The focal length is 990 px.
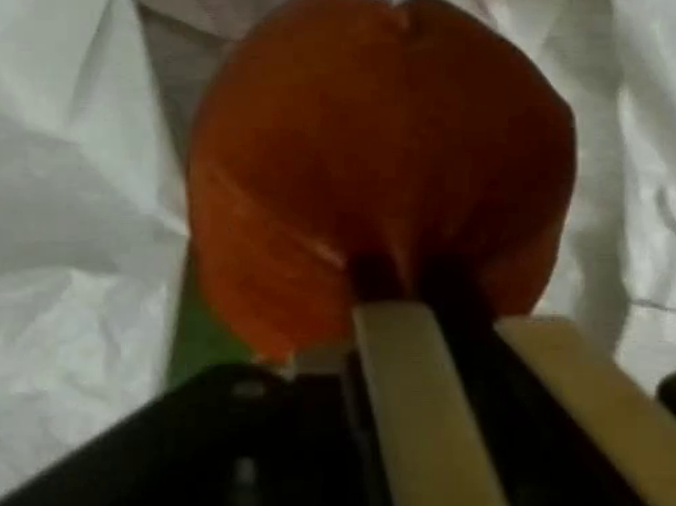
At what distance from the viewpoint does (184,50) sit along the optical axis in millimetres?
318

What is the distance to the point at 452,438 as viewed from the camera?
0.103 meters

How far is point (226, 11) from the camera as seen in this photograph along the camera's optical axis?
312 millimetres

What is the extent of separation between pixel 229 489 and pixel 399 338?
29 millimetres

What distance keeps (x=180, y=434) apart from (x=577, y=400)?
4.4cm

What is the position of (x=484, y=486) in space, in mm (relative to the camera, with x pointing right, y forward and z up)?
(13, 95, -21)

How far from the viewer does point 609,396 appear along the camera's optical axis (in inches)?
4.50

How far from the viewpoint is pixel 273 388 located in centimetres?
11.9

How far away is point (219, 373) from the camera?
121 mm

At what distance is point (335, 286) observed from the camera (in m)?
0.151

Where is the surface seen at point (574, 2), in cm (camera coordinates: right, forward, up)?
(7.2, 30.6, 7.7)

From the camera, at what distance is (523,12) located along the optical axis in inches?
12.33
